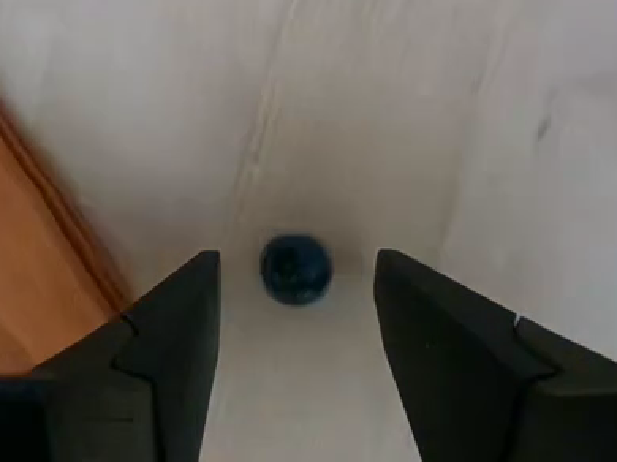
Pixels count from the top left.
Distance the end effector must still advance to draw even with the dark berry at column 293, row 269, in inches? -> 0.4 inches
